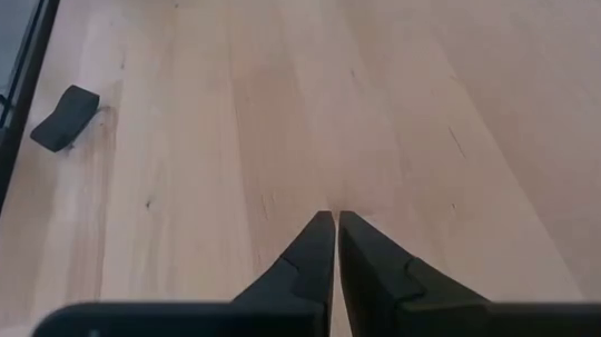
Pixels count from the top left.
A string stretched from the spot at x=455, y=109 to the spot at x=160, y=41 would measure 25.1 cm.
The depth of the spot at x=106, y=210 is 23.8 cm.
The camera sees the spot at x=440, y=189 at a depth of 18.7 cm.
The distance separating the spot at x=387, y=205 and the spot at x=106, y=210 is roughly 18.0 cm.
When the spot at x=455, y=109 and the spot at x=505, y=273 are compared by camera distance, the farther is the spot at x=455, y=109.
